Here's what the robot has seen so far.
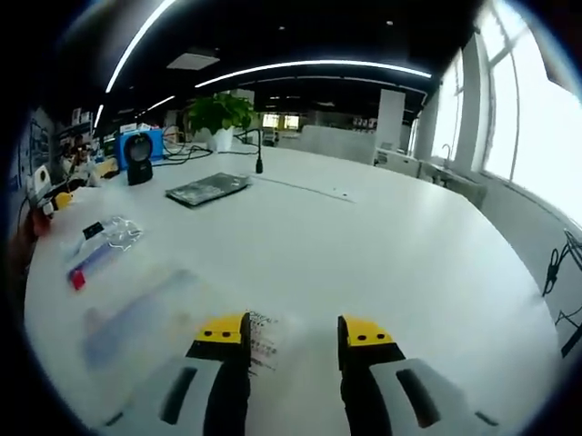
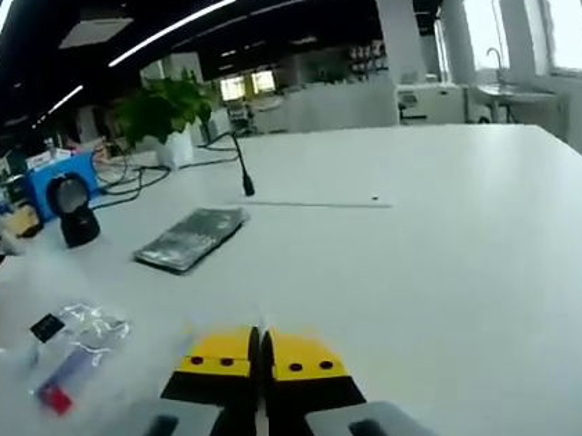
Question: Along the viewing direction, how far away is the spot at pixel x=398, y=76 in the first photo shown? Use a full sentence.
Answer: The spot at pixel x=398, y=76 in the first photo shown sits 115.1 inches from the camera.

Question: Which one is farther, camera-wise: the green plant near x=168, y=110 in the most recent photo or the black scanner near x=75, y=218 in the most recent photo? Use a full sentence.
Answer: From the camera's viewpoint, the farther of the green plant near x=168, y=110 in the most recent photo and the black scanner near x=75, y=218 in the most recent photo is the green plant.

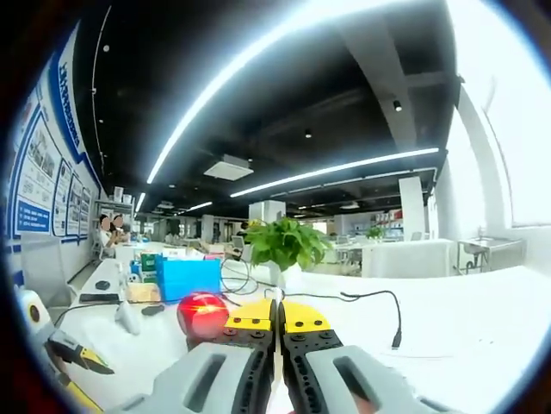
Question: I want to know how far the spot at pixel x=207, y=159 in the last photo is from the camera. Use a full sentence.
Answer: The spot at pixel x=207, y=159 in the last photo appears at a camera distance of 144.6 inches.

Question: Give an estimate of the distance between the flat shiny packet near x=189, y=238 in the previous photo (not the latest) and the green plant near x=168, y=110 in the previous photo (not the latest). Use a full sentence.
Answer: The distance of the flat shiny packet near x=189, y=238 in the previous photo (not the latest) from the green plant near x=168, y=110 in the previous photo (not the latest) is about 24.0 inches.

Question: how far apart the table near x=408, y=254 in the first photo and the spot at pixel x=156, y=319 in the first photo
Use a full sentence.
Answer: The Euclidean distance from the table near x=408, y=254 in the first photo to the spot at pixel x=156, y=319 in the first photo measures 10.5 inches.

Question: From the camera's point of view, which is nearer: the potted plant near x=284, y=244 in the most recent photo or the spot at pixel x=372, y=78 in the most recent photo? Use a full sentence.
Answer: Out of the potted plant near x=284, y=244 in the most recent photo and the spot at pixel x=372, y=78 in the most recent photo, closest to the camera is the potted plant near x=284, y=244 in the most recent photo.

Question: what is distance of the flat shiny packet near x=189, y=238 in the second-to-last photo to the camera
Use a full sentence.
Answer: The estimated depth of the flat shiny packet near x=189, y=238 in the second-to-last photo from the camera is 15.6 inches.

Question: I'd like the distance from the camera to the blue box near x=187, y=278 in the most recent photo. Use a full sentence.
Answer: As far as I can tell, the blue box near x=187, y=278 in the most recent photo is 19.8 inches from the camera.

